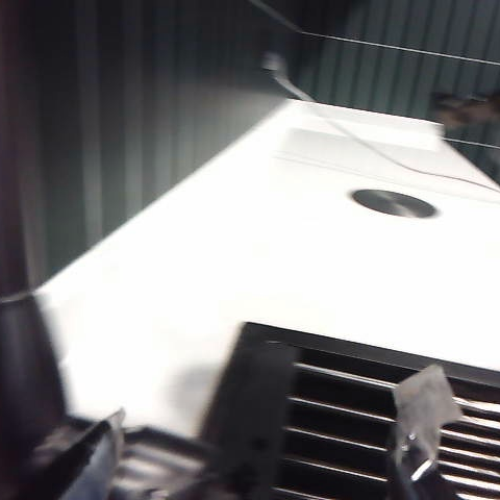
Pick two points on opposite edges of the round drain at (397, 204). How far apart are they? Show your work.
Real size ≈ 15.8 cm
Opposite edges: (352, 194), (435, 213)
Size in the image = √((435 − 352)² + (213 − 194)²) = 85 px
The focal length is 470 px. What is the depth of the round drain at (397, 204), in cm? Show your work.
Depth = focal length × real size / size in the image = 470 × 15.8 / 85 = 87.4 cm
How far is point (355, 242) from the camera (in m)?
0.66
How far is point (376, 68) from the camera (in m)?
1.86
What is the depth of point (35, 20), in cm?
26.7
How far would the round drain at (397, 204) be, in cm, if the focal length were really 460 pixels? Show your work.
Depth = focal length × real size / size in the image = 460 × 15.8 / 85 = 85.5 cm
